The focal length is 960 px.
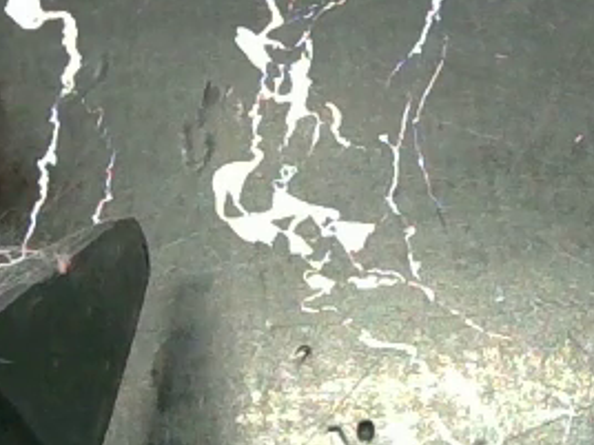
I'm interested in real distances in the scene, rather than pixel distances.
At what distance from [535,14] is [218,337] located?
0.284 ft

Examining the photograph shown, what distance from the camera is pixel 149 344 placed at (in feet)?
0.581

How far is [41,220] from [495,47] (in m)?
0.091

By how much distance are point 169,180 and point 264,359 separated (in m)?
0.038

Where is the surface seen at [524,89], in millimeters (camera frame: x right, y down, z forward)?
(44, -26, 181)

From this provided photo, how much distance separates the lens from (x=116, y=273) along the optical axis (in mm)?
147

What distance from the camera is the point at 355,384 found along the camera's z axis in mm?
170

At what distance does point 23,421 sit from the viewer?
11.7cm

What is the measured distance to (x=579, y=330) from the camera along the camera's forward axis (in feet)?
0.548

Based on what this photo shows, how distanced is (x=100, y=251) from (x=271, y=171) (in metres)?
0.051

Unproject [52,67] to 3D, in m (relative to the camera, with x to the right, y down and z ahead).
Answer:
(-0.047, -0.031, 0.195)

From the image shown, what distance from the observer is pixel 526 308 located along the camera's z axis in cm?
16.9

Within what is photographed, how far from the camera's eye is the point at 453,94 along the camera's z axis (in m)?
0.183

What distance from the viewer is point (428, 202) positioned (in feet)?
0.581

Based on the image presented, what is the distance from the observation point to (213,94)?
18.9 centimetres

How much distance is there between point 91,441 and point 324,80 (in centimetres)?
8.1

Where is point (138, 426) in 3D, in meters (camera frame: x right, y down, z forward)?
(-0.026, 0.034, 0.173)
